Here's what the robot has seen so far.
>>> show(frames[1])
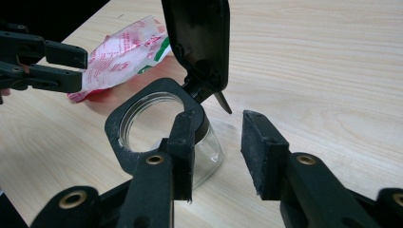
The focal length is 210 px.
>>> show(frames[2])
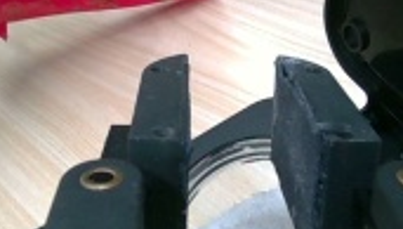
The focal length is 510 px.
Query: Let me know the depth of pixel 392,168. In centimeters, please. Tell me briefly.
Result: 7.6 cm or so.
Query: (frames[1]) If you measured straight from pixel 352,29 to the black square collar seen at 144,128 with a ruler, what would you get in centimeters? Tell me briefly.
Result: 30.0 cm or so.
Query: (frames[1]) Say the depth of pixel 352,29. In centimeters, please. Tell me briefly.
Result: Close to 26.6 cm.
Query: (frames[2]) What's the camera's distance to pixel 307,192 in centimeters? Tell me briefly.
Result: About 8.4 cm.
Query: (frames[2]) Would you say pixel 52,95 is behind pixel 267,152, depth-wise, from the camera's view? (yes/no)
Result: Yes
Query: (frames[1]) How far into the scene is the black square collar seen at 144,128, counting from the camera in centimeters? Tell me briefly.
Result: It's about 26.9 cm away.
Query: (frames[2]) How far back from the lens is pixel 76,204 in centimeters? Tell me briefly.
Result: About 6.6 cm from the camera.
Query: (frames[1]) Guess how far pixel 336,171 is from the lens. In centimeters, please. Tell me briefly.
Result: That's 18.0 cm.
